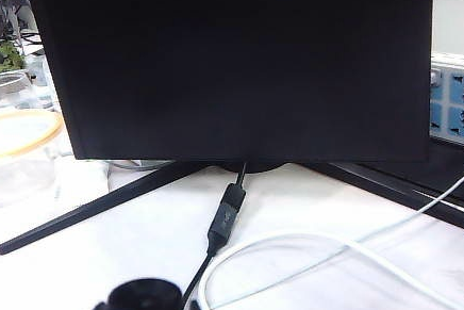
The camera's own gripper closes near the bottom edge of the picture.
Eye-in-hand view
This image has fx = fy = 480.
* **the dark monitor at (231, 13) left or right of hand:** right
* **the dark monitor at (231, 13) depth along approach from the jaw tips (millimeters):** 343
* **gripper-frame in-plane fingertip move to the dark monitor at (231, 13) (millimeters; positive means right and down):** (32, 59)
